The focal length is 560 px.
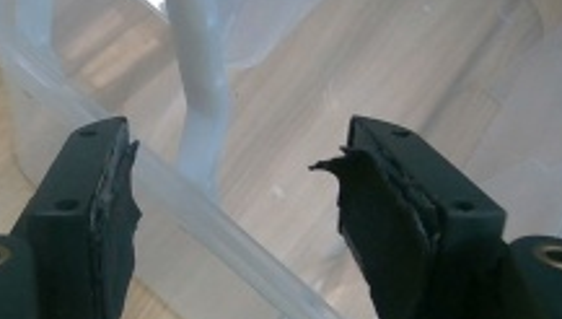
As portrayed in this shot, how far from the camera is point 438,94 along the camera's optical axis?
1.079ft

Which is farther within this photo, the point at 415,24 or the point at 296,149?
the point at 415,24

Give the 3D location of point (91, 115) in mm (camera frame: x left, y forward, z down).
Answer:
(47, 135, -11)

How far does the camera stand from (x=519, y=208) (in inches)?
8.25

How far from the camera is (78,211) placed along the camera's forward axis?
77 mm

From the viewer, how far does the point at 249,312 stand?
7.29 inches

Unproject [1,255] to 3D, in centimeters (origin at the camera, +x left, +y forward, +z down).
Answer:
(3.7, 7.0, 1.3)

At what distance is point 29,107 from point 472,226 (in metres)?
0.142

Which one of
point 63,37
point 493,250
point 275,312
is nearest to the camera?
point 493,250

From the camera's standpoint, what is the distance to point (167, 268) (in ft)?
0.659

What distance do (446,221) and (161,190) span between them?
3.09 inches

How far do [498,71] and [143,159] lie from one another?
27.4 cm

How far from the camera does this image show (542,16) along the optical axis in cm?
39.0

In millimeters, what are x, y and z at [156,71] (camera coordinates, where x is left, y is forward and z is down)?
(60, 267, -43)

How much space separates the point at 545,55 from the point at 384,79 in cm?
9.3

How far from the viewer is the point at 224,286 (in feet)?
0.599

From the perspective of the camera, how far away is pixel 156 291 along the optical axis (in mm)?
223

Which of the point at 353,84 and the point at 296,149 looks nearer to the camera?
the point at 296,149

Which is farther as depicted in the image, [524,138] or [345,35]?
[345,35]

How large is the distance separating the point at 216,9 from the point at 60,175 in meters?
0.047

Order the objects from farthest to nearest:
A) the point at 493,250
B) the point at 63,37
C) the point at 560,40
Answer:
1. the point at 560,40
2. the point at 63,37
3. the point at 493,250

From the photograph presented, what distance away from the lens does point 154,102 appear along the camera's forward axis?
0.260m
